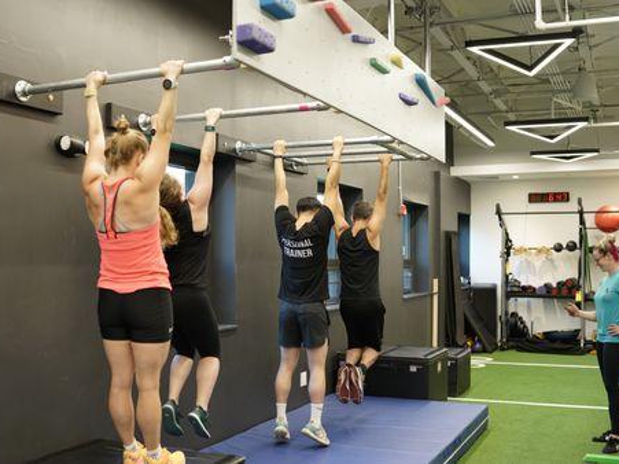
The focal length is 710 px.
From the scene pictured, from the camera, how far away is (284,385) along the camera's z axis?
15.0ft

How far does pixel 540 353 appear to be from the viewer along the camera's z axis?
11.5m

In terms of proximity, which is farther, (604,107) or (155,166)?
(604,107)

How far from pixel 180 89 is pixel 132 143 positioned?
1736mm

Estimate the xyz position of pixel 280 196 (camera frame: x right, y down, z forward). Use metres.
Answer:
(-0.18, -0.22, 4.50)

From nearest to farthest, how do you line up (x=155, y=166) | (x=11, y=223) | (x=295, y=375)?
(x=155, y=166) < (x=11, y=223) < (x=295, y=375)

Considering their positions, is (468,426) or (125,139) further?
(468,426)

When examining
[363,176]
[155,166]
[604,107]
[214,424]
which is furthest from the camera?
[604,107]

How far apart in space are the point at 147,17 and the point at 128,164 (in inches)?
66.4

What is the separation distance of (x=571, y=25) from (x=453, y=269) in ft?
18.2

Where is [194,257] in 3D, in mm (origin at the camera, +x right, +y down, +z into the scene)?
(-574, 126, 3494)

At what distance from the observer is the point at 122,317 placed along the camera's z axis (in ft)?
8.97

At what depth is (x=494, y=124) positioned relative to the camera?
12405 millimetres

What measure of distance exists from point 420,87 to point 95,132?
8.33 feet

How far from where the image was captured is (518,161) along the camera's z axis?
12.7 m

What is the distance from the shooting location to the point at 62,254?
3456 millimetres

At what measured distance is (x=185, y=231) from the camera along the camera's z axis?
3.42 meters

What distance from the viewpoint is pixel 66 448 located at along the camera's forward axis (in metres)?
3.41

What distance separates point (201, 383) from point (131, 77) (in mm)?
1566

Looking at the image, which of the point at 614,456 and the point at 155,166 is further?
the point at 614,456

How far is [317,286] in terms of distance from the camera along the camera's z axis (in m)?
4.47

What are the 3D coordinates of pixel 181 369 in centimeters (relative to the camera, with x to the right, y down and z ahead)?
(-66, 71, 360)

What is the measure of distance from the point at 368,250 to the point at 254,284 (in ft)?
2.91
